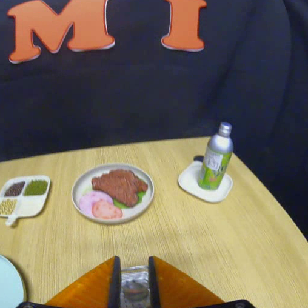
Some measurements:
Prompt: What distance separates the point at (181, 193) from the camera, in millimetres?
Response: Approx. 480 mm.

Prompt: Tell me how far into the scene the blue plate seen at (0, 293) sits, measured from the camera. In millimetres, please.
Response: Approx. 191 mm.

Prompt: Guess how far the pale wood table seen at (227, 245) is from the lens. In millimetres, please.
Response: Approx. 348 mm.

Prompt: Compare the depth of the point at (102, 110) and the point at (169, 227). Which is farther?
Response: The point at (102, 110).

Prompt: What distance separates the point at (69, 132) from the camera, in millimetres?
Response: Approx. 672 mm.

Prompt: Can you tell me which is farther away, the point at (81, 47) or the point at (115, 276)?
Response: The point at (81, 47).

